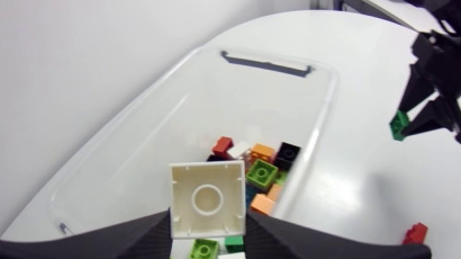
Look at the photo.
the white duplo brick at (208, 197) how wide roughly 3.0 centimetres
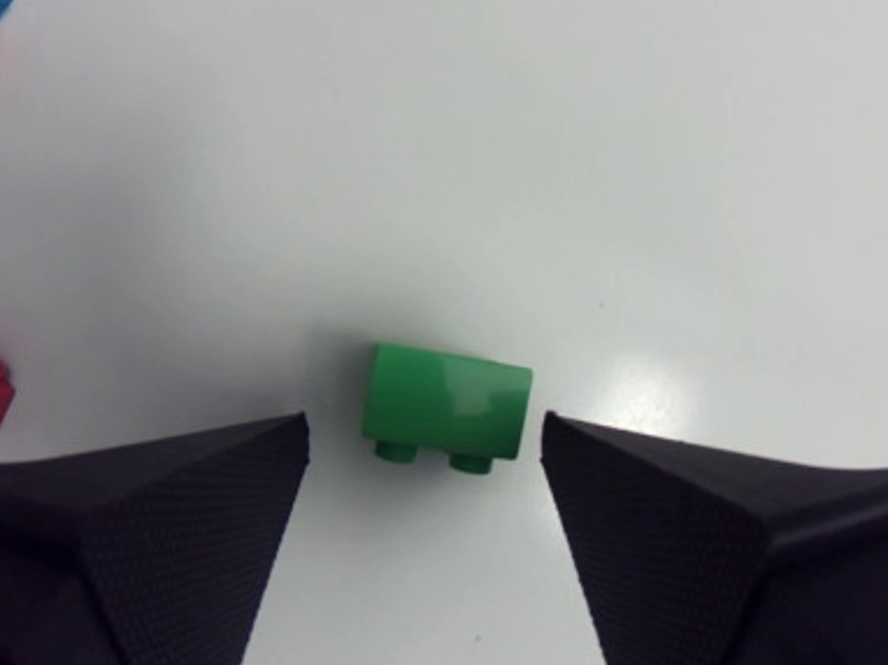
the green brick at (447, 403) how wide roughly 1.9 centimetres
